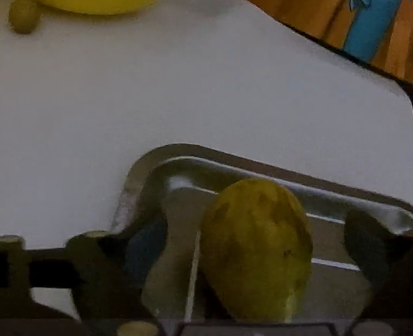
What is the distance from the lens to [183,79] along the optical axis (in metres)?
0.301

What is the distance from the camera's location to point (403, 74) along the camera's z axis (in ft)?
2.243

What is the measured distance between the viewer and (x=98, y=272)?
0.089 metres

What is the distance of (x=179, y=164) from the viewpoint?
0.227 metres

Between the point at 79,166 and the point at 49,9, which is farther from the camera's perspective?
the point at 49,9

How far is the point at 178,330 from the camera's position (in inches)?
2.50

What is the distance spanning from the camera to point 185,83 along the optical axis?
29.9 centimetres

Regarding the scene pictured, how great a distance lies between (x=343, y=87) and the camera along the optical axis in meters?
0.383

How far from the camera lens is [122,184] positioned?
21.8cm

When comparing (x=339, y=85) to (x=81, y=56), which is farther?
(x=339, y=85)

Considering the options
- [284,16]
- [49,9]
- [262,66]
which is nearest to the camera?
[49,9]

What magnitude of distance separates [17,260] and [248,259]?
0.314 feet

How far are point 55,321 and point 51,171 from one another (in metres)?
0.154

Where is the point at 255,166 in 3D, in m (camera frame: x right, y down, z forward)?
(0.029, -0.001, 0.238)

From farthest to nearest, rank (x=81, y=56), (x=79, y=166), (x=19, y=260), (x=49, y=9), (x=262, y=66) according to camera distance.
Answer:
(x=262, y=66) > (x=49, y=9) > (x=81, y=56) > (x=79, y=166) > (x=19, y=260)

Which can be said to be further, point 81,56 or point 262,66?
point 262,66

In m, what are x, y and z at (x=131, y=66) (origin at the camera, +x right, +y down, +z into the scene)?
(-0.057, -0.075, 0.291)

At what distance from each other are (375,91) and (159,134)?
267 mm

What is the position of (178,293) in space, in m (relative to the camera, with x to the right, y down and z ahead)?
(-0.014, 0.059, 0.183)

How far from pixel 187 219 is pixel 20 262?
0.424ft

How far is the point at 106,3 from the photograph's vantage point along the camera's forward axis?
29.3cm

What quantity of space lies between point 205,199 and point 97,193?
0.197 feet

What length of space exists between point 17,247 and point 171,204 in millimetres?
125
